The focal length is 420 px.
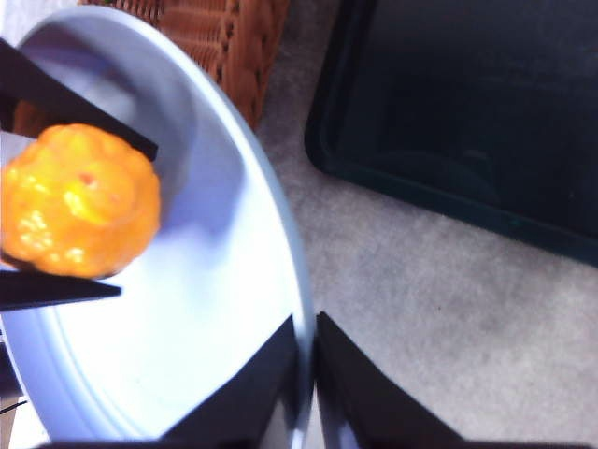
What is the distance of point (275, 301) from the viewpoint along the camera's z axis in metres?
0.133

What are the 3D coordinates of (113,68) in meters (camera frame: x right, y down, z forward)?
(-0.071, -0.056, 0.155)

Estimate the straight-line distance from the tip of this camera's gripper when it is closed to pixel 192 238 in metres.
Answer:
0.062

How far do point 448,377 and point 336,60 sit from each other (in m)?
0.182

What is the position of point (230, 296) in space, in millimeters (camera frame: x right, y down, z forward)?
(-27, 26, 150)

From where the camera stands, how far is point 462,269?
203mm

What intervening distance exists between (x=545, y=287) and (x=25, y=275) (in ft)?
0.638

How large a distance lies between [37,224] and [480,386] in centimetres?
19.0

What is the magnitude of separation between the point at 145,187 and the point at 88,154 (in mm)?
19

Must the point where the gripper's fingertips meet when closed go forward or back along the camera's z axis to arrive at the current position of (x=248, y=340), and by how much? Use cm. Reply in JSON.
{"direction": "forward", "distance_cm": 2.1}

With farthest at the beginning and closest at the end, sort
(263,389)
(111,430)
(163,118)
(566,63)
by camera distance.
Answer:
(111,430)
(566,63)
(163,118)
(263,389)

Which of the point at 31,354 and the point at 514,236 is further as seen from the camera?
the point at 31,354

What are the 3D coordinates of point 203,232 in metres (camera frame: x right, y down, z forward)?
(-0.038, 0.003, 0.155)

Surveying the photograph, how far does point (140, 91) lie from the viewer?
0.508 ft

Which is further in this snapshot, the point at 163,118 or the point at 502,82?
the point at 502,82

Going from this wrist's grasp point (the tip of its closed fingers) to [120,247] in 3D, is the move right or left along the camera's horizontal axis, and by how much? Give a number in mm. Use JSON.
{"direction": "left", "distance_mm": 57}

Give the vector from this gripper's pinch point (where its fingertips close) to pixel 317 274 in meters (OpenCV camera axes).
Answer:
(0.006, 0.002, 0.132)

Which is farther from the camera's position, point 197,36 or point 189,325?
point 197,36

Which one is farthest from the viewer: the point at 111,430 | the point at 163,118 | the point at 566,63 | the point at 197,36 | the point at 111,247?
the point at 197,36

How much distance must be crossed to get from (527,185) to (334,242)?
0.105 metres

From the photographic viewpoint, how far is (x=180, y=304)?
0.560 feet

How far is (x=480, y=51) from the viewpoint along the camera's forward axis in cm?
20.0

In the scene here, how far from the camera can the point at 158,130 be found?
15.8cm

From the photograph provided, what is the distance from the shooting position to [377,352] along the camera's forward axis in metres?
0.229

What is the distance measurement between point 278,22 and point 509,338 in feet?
0.734

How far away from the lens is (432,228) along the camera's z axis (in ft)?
0.696

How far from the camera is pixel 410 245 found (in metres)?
0.219
